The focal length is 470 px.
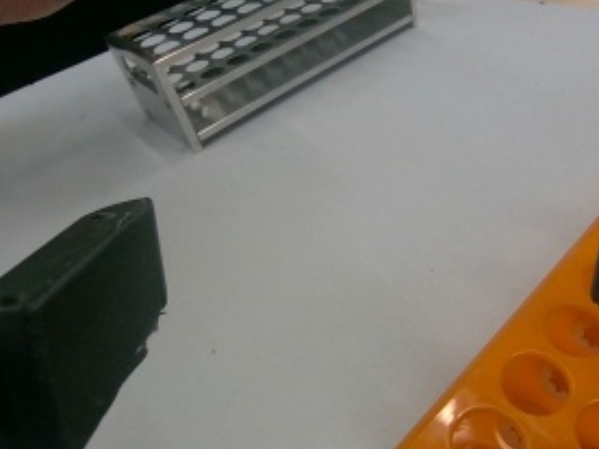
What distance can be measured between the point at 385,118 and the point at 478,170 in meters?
0.091

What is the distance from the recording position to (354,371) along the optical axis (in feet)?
0.652

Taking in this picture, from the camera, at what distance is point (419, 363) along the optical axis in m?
0.193

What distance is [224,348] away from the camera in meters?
0.226

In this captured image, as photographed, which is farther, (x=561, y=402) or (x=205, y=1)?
(x=205, y=1)

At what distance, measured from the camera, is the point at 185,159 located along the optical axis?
36.1 cm

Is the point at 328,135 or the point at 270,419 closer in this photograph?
the point at 270,419

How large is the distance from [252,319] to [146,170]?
18.0 cm

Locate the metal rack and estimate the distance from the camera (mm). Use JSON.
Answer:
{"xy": [255, 44], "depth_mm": 365}

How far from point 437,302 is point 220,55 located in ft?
0.820

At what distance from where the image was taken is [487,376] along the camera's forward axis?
5.17 inches

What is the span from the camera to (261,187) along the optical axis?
312 mm

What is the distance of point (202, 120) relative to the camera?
35.7cm

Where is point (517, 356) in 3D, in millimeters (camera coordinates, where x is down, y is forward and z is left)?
(39, 133, -64)

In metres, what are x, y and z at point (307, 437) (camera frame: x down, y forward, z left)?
(0.083, 0.185, -0.003)

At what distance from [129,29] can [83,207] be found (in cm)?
14.5

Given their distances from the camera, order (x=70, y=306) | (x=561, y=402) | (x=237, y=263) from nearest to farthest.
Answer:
(x=70, y=306) < (x=561, y=402) < (x=237, y=263)

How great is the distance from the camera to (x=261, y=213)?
0.958 ft
